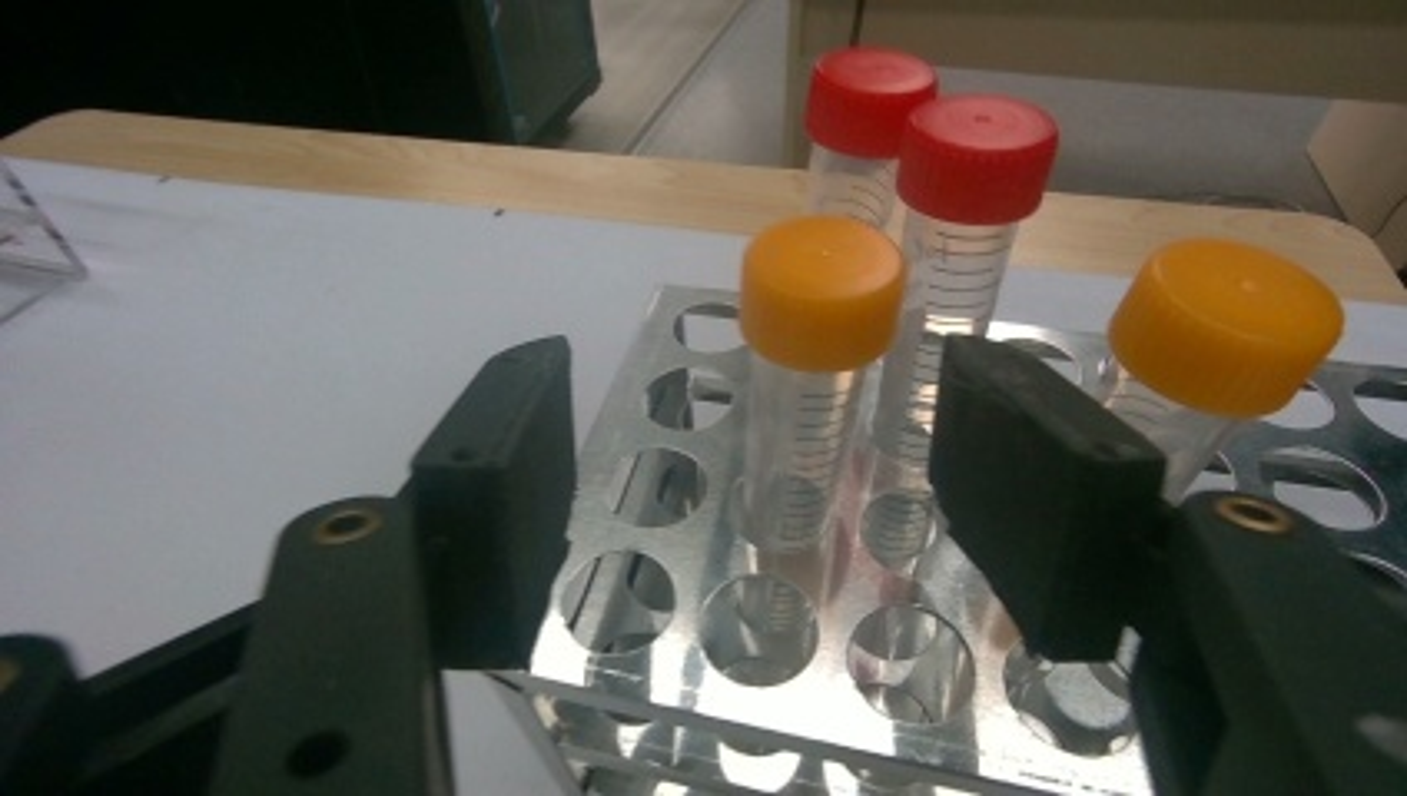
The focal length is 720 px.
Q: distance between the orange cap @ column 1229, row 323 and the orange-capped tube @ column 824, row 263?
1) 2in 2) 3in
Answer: 1
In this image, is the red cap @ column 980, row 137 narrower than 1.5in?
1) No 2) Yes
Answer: 2
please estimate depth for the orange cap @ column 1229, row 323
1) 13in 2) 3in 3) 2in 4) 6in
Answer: 2
